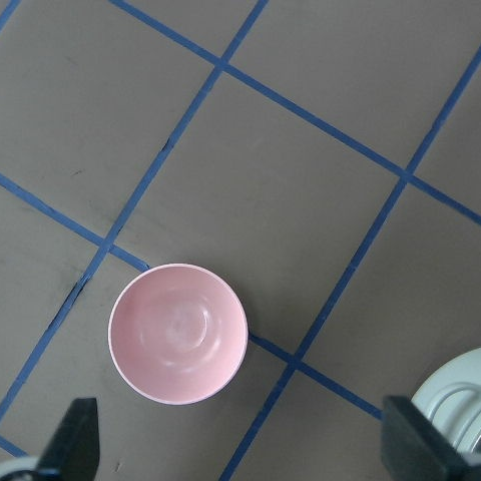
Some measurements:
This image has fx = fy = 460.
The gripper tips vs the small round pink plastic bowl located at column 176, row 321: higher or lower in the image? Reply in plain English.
The gripper tips are lower in the image.
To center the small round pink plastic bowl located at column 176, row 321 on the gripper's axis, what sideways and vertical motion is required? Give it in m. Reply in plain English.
Go 0.039 m to the left and 0.063 m down.
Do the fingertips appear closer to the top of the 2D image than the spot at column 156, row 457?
Yes.
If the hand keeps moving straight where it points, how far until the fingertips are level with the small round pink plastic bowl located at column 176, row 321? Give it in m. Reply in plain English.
0.333 m.
